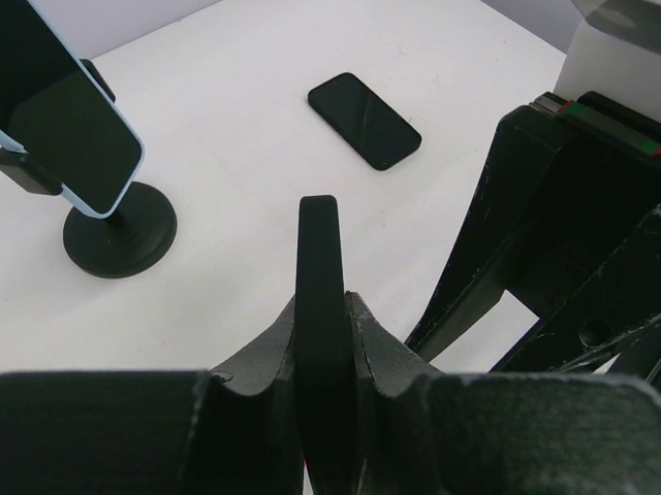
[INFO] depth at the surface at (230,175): 0.469 m.
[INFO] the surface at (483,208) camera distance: 0.140 m.
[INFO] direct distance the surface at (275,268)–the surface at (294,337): 0.330 m.
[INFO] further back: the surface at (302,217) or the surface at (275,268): The surface at (275,268).
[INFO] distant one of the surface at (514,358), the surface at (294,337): The surface at (514,358).
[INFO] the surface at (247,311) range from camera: 0.399 m.
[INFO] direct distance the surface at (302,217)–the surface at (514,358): 0.089 m.
